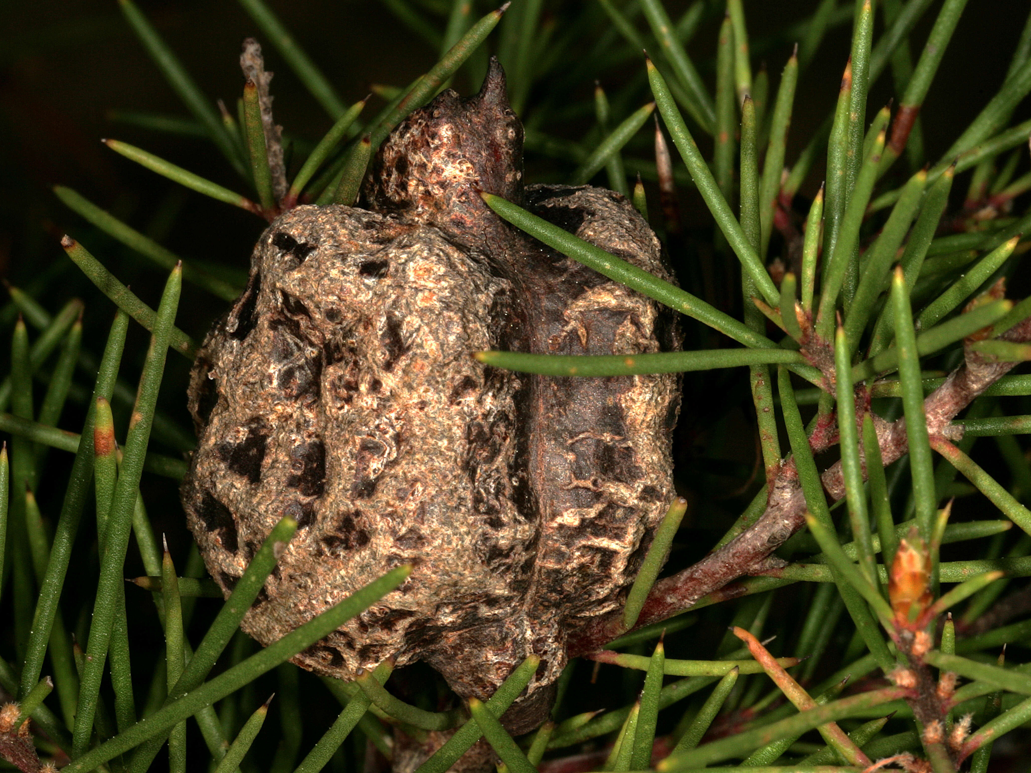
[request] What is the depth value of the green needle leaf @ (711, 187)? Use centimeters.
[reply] 8.2 centimeters.
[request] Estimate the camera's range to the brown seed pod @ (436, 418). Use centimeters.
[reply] 8.0 centimeters.
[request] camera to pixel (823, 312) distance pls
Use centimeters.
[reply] 8.0 centimeters.
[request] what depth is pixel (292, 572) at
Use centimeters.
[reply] 8.3 centimeters.
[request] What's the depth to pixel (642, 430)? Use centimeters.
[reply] 8.5 centimeters.
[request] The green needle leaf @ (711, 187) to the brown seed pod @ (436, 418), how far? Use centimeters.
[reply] 1.9 centimeters.
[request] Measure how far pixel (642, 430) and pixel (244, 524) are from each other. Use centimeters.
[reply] 2.2 centimeters.
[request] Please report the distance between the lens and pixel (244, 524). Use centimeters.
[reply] 8.5 centimeters.
